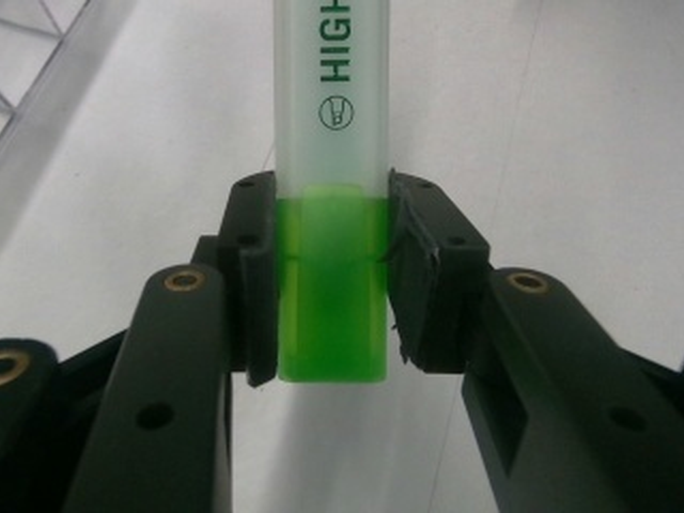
The estimated depth of the point at 552,195 from the camera is nineteen centimetres.
The camera is separated from the point at 54,103 by eighteen centimetres.
The 3D distance between the point at 627,432 and the point at 366,411 comes to eleven centimetres.
